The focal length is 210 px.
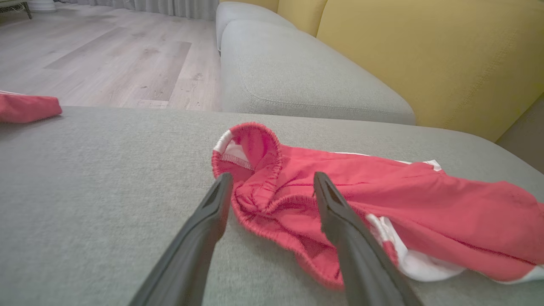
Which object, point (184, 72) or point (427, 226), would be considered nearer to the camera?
point (427, 226)

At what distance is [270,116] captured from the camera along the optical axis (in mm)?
343

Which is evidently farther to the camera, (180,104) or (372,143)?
(180,104)

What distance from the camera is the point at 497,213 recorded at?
188 millimetres

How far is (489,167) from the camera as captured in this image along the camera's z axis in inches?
13.25

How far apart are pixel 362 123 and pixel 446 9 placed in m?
0.567

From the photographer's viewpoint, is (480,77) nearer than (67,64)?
Yes

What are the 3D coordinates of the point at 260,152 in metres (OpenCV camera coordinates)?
(-0.011, -0.009, 0.188)

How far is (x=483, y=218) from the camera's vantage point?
185mm

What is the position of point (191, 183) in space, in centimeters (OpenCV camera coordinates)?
(-7.6, 2.0, 19.4)

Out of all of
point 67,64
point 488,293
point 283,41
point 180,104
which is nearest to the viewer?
point 488,293

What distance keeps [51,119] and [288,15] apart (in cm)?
210.3

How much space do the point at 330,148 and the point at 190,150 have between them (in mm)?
177

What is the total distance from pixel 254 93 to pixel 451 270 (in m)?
0.467

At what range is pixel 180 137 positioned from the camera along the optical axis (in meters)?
0.249

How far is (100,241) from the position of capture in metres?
0.142

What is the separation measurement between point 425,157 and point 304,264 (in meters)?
0.282

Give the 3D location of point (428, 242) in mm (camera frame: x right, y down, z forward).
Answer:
(120, 62, 156)

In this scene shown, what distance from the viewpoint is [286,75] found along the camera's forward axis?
56.0 centimetres

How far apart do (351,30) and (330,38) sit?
201mm

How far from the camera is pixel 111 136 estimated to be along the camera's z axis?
231 millimetres

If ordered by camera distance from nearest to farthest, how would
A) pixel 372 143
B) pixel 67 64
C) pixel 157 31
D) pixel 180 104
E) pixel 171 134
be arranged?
pixel 171 134, pixel 372 143, pixel 180 104, pixel 67 64, pixel 157 31

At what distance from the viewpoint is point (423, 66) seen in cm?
65.4
